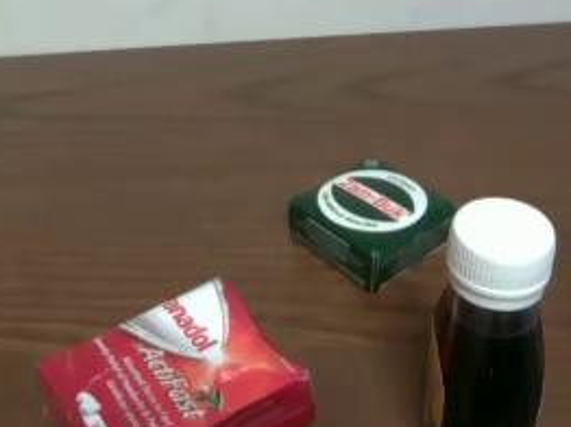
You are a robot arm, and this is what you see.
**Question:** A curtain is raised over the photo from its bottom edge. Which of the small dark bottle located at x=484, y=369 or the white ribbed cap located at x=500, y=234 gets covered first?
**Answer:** the small dark bottle

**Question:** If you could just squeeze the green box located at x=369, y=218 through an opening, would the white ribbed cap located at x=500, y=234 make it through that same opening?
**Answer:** yes

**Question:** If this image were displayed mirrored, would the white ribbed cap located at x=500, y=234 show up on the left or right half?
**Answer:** left

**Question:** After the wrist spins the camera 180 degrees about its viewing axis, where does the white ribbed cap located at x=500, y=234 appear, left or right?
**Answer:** left

